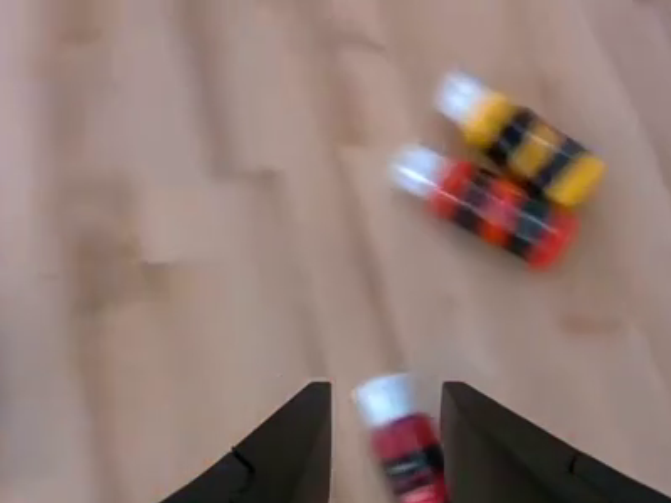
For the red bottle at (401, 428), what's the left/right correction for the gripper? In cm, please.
Just about 1.8 centimeters right.
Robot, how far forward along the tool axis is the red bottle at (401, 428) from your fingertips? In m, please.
0.126 meters.
